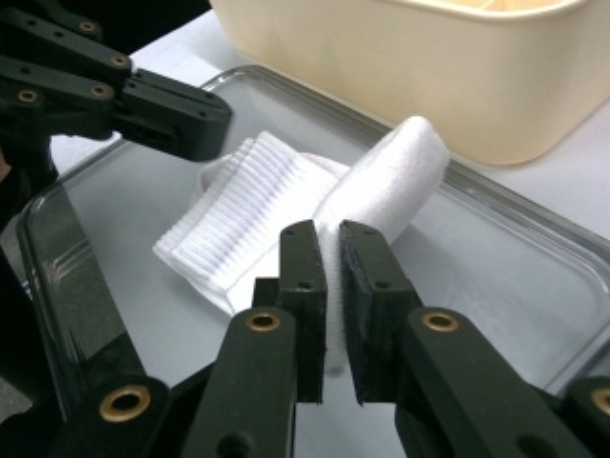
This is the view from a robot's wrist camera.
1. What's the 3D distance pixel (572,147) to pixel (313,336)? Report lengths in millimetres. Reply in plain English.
~176 millimeters
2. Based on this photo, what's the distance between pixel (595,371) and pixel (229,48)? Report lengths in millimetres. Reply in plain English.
Just about 341 millimeters.
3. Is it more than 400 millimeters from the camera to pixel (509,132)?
No
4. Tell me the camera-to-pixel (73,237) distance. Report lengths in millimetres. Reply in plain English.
Its depth is about 246 millimeters.
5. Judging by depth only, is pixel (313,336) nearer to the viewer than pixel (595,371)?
Yes
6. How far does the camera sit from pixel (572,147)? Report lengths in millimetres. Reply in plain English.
Looks like 191 millimeters.
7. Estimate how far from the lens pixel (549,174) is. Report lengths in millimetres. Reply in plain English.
It's about 185 millimeters away.
